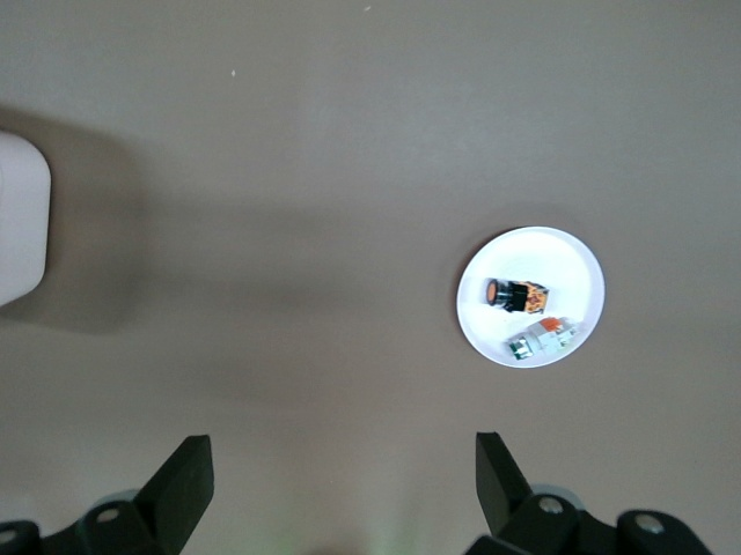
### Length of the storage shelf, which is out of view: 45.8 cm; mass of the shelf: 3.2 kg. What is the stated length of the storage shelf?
The stated length of the storage shelf is 45.8 cm.

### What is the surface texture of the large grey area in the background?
Mostly smooth, with a slight sheen

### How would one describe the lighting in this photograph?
Dim and uneven, with soft shadows

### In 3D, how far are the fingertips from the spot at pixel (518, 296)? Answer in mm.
~426 millimetres

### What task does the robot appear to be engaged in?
The robot appears to be picking up or placing small toy-like objects on a white plate.

